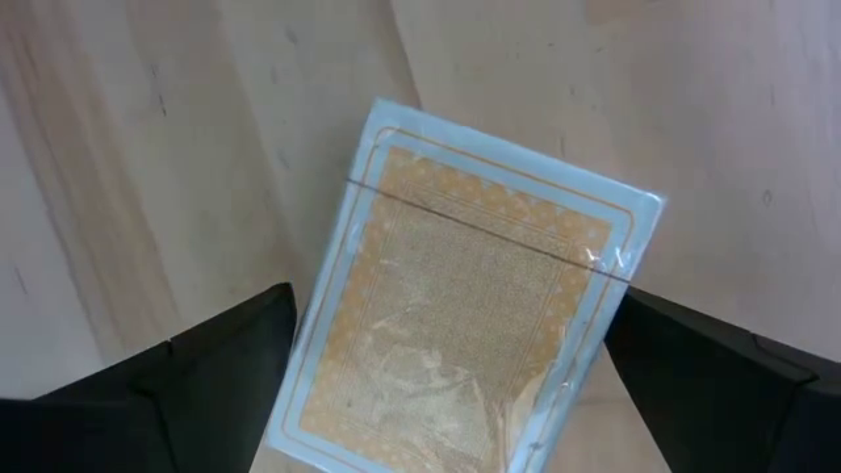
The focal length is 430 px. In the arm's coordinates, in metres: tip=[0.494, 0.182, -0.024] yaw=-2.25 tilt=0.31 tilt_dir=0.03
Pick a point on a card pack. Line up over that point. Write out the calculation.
Card pack: pixel (459, 315)
Going straight down, the gripper lands at: (459, 304)
Error right in the image ≈ 0.002 m
Error up in the image ≈ 0.004 m
Image right, in the arm's axes = (cos(yaw), sin(yaw)) = (cos(-2.25), sin(-2.25)) = (-0.628, -0.778)
Image up, in the arm's axes = (-sin(yaw), cos(yaw)) = (0.778, -0.628)
Move = error right × image right + error up × image up = 0.002 × (-0.628, -0.778) + 0.004 × (0.778, -0.628) = (0.002, -0.004) m
Target = tip + move = (0.494, 0.182) + (0.002, -0.004) = (0.496, 0.178) m
Length of the move = √(0.002² + (-0.004)²) = 0.004 m
Lined up to begin with (within 0.02 m)? 0.004 < 0.02, so yes
